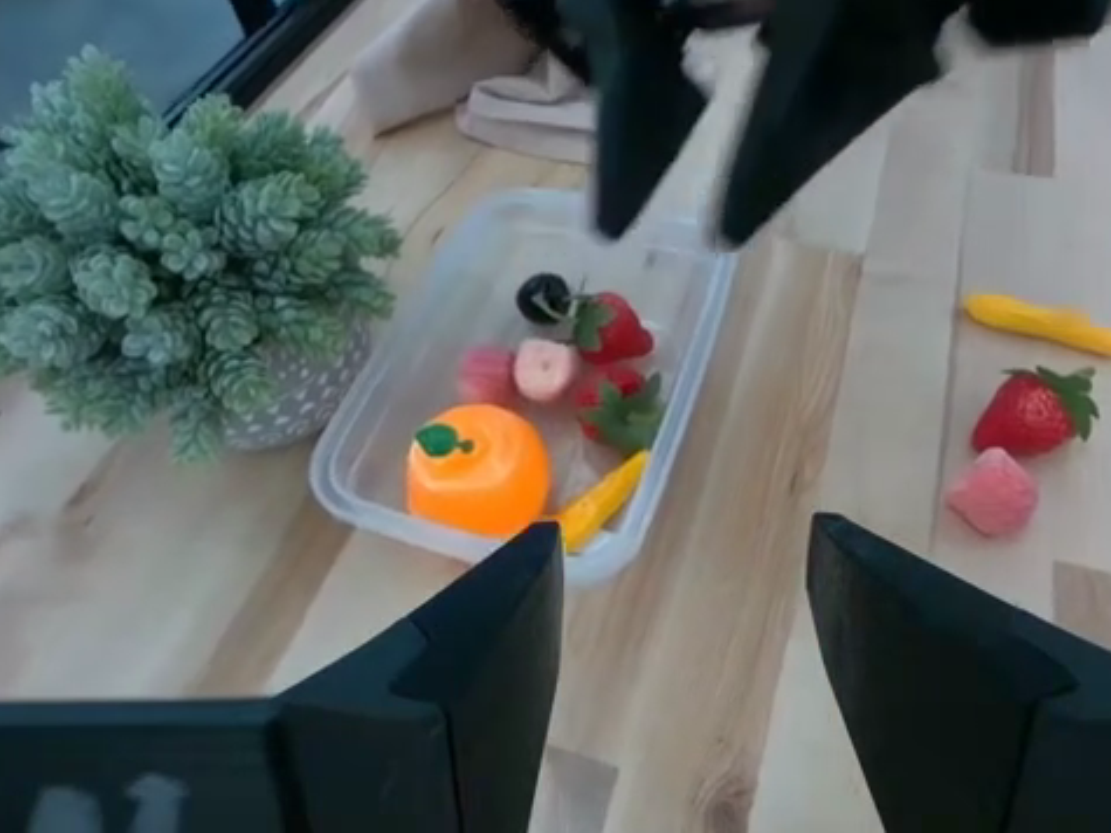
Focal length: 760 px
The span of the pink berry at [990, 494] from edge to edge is 28 mm.
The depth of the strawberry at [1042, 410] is 285 mm.
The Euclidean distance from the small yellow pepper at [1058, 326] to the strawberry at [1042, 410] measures 66 mm.
